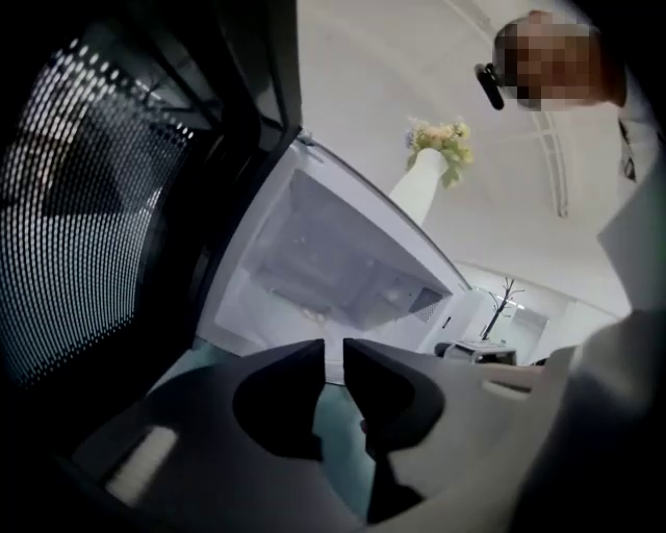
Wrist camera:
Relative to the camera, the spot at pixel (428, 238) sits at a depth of 174 mm.
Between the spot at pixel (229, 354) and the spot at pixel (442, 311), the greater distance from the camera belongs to the spot at pixel (442, 311).
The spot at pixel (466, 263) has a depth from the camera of 2553 mm.
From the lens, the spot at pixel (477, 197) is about 2380 mm away.
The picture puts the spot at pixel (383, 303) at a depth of 342 mm.
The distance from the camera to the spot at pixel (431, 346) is 226 mm.
